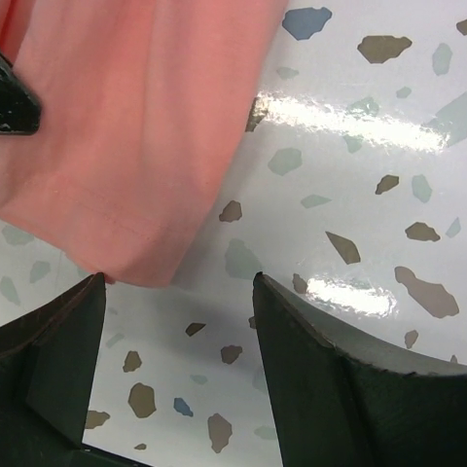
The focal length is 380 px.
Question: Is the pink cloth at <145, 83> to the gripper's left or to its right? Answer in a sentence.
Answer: The side of the gripper that the pink cloth at <145, 83> is on is the left.

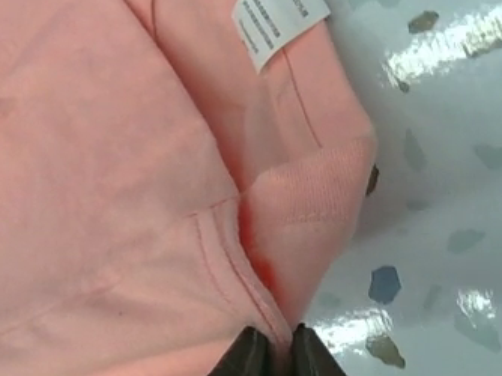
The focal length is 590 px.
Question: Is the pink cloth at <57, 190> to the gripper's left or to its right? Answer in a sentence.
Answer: The side of the gripper that the pink cloth at <57, 190> is on is the left.

